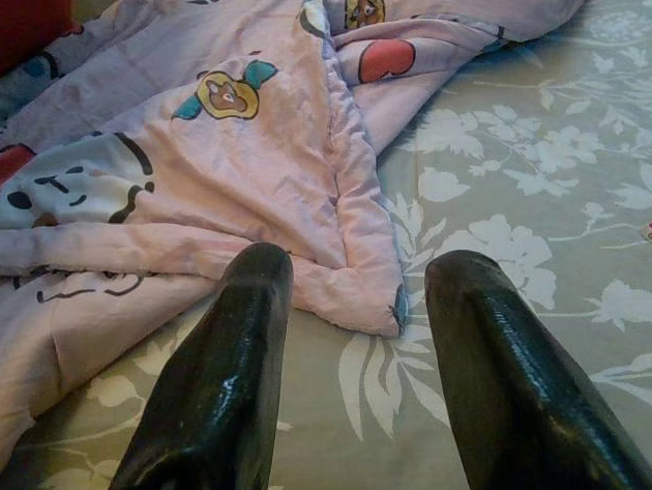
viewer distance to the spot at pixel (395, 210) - 41 centimetres
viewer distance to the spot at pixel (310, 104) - 42 centimetres
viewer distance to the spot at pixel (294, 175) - 40 centimetres
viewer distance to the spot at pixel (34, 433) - 31 centimetres
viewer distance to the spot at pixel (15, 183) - 40 centimetres
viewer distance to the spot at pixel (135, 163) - 42 centimetres
